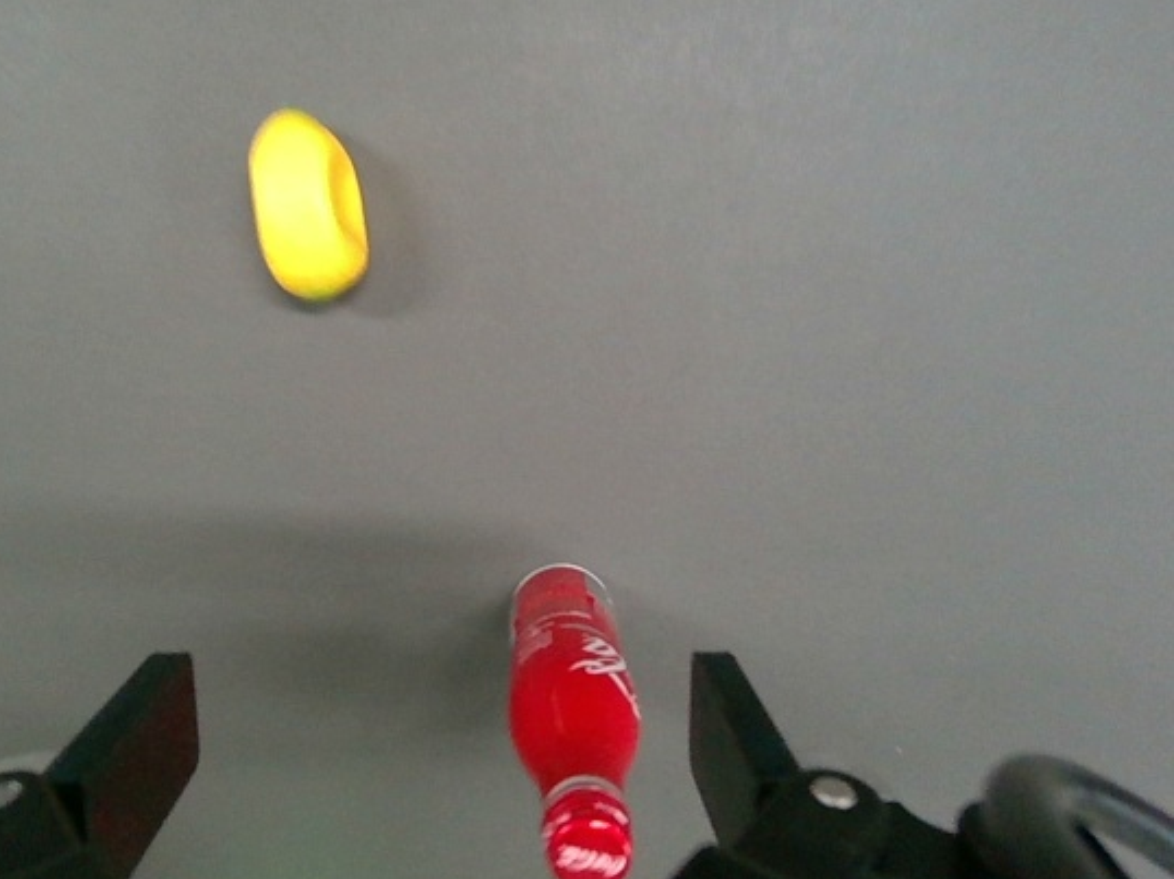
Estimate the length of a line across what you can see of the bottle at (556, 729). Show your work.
Actual span ~ 4.5 cm
Edges: (511, 729), (638, 729)
Span in pixels = 638 - 511 = 127 px
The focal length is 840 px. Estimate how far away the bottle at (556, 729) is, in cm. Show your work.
Distance = focal length * actual span / span in pixels = 840 * 4.5 / 127 = 29.8 cm
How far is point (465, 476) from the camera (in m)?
0.424
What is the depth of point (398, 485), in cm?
42.5
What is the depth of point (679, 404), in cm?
41.8
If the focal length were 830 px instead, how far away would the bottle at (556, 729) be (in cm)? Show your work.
Distance = focal length * actual span / span in pixels = 830 * 4.5 / 127 = 29.4 cm
